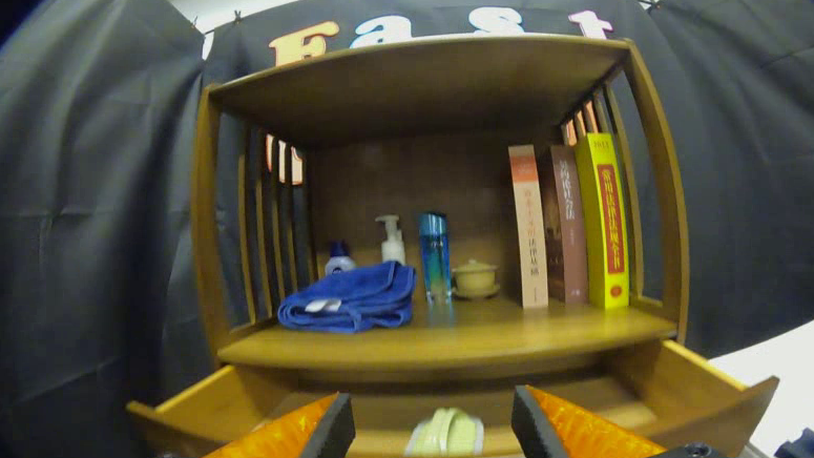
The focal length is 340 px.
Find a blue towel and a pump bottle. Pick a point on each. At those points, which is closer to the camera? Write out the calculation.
Blue towel: pixel (351, 297), depth ≈ 48.2 cm
Pump bottle: pixel (391, 240), depth ≈ 68.8 cm
Comparison: 48.2 < 68.8
Closer to the camera: blue towel
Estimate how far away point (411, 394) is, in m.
0.47
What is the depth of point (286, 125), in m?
0.54
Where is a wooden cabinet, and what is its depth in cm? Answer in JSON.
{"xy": [437, 79], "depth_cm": 43.5}
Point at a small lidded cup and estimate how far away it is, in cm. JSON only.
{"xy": [474, 278], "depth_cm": 62.4}
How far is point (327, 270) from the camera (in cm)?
69.2
